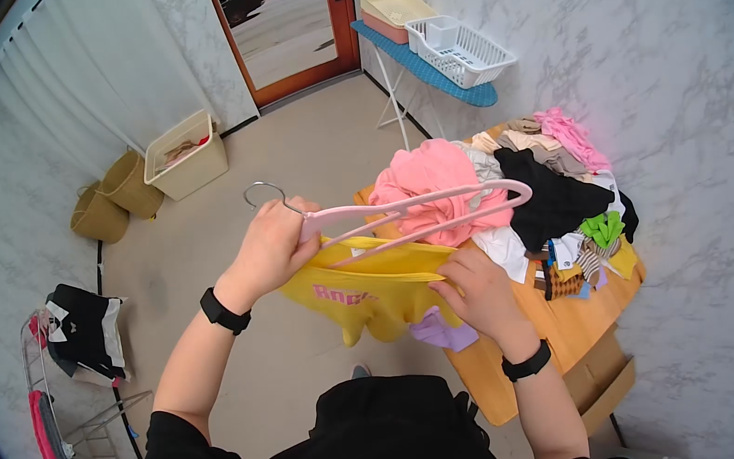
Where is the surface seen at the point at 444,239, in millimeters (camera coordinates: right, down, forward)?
(193, 25, 698)

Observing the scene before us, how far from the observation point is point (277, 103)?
6.564 ft

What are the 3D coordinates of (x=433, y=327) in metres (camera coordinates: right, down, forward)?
(0.157, 0.232, 0.637)

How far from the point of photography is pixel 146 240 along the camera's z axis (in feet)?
5.480

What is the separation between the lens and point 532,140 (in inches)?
27.14

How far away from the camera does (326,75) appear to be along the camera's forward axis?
2051mm

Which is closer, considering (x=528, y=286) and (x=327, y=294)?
(x=327, y=294)

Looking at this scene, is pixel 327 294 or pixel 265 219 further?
pixel 327 294

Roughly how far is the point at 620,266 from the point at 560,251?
27.4 centimetres

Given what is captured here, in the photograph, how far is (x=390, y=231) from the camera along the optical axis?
745 millimetres

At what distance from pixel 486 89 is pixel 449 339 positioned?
0.853 meters

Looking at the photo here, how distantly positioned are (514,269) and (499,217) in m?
0.141

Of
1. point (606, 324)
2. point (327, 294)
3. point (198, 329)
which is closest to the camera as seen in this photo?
point (198, 329)

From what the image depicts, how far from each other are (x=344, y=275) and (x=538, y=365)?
27.8 centimetres

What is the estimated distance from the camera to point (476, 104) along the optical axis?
34.25 inches

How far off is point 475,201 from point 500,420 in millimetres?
563

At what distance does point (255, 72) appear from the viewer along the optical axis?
176.3cm

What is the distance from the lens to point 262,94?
191.2cm

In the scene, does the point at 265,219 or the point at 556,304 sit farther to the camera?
the point at 556,304

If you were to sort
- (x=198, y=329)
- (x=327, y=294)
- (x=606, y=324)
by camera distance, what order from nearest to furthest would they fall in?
(x=198, y=329)
(x=327, y=294)
(x=606, y=324)

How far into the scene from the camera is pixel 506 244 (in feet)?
2.248

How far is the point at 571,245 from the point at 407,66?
34.06 inches

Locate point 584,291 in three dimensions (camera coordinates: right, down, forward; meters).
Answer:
(0.597, 0.169, 0.603)
